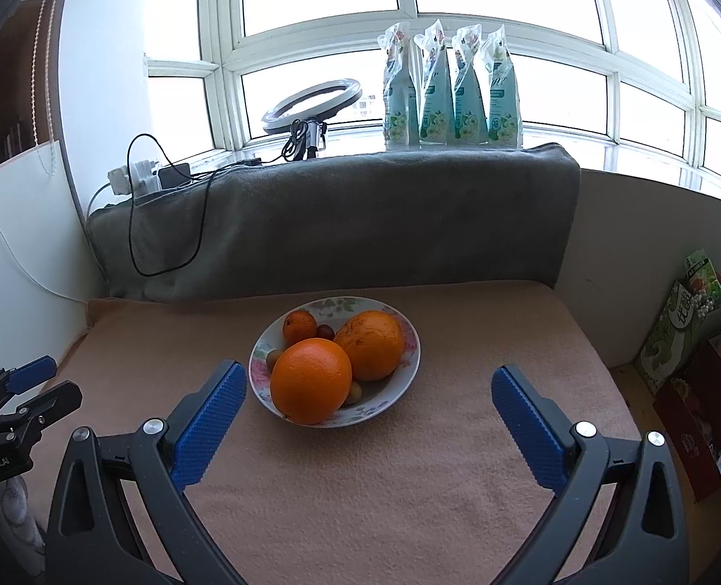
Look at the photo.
Distance to the surface at 379,392 exceeds distance to the surface at 293,510 by how much? (Unit: metres) No need to be exact.
0.08 metres.
Would you say the surface at 531,407 or the surface at 566,181 is farther from the camera?
The surface at 566,181.
is the camera less than 0.26 metres away from the surface at 436,299
No.
How far is the surface at 156,392 from where the picture was taken? (Unit: metres) No need to be exact.
0.30 metres.
